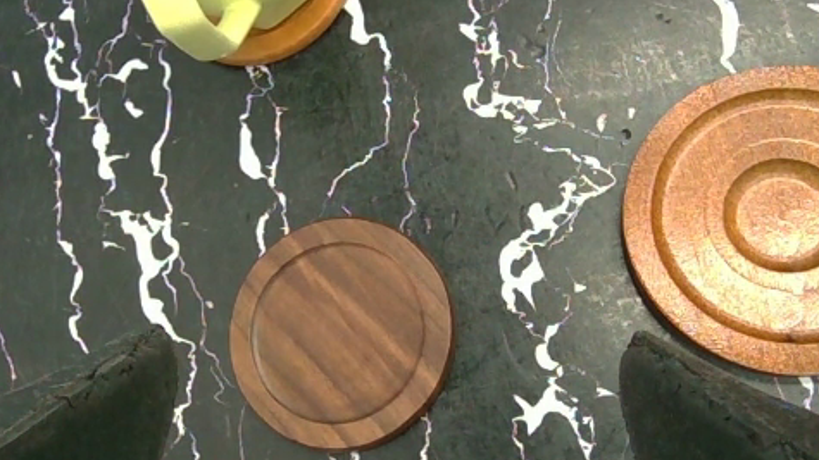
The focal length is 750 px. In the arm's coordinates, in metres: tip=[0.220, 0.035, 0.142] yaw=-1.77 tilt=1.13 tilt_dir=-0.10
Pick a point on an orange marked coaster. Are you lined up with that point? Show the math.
Orange marked coaster: pixel (793, 193)
Going straight down, the gripper lands at: (475, 382)
Gap right in the picture ≈ 0.114 m
Gap up in the picture ≈ 0.063 m
Picture right, in the arm's axes = (cos(yaw), sin(yaw)) = (cos(-1.77), sin(-1.77)) = (-0.198, -0.980)
Picture up, in the arm's axes = (-sin(yaw), cos(yaw)) = (0.980, -0.198)
Move = gap right × picture right + gap up × picture up = 0.114 × (-0.198, -0.980) + 0.063 × (0.980, -0.198) = (0.039, -0.124) m
Goal = tip + move = (0.220, 0.035) + (0.039, -0.124) = (0.259, -0.089) m
Length of the move = √(0.039² + (-0.124)²) = 0.130 m
Lined up (within 0.02 m)? 0.130 ≥ 0.02, so no
